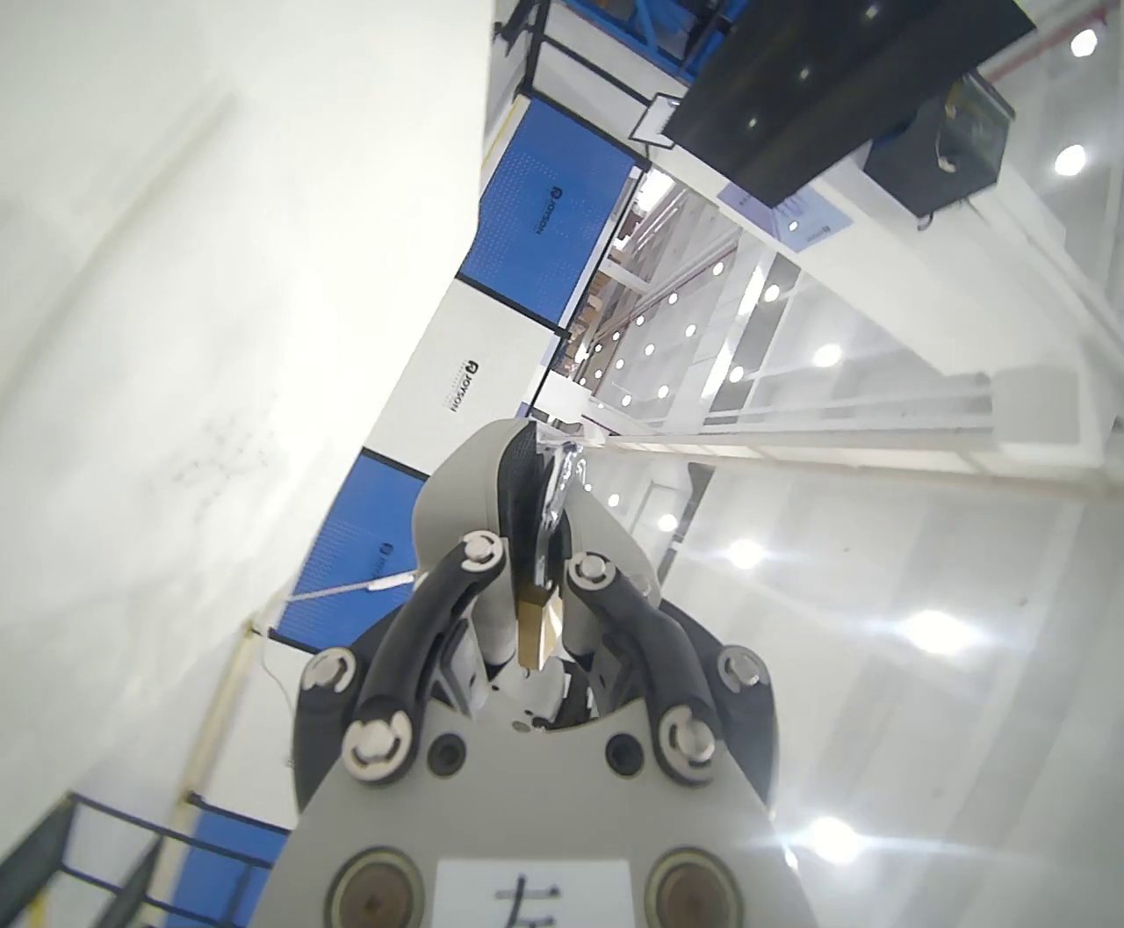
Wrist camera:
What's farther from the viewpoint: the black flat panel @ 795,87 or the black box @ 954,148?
The black box.
